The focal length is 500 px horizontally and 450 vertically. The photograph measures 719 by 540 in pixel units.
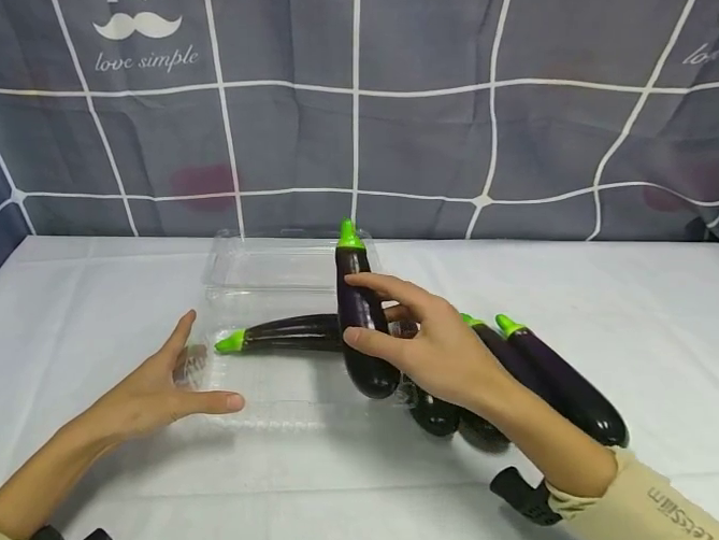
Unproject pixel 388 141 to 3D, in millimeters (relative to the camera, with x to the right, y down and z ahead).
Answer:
(34, -166, 583)

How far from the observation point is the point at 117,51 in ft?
1.57

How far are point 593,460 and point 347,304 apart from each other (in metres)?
0.20

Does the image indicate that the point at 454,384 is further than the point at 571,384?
No

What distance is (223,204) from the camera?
2.134 ft

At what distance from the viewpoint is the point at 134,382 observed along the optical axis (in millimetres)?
399

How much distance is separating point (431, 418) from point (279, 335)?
6.65 inches

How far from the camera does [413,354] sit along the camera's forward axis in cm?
37.2

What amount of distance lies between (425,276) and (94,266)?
42.9cm

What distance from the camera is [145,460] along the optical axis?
0.43 meters

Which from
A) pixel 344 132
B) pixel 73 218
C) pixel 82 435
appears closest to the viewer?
pixel 82 435

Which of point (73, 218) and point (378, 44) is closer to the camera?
point (378, 44)

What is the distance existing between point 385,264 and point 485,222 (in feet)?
0.49

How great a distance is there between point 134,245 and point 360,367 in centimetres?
41.7

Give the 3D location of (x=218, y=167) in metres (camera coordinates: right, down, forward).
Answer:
(-0.178, -0.145, 0.605)

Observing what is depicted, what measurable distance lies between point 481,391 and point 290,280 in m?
0.31

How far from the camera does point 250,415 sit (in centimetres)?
46.9

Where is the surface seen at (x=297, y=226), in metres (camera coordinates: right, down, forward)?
(-0.086, -0.067, 0.692)

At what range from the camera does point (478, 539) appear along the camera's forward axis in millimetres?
421

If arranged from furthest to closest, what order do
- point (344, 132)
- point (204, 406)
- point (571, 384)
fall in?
point (344, 132) > point (571, 384) > point (204, 406)

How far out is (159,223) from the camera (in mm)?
659

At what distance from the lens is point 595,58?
547 mm

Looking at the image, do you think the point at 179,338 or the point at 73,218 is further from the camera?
the point at 73,218
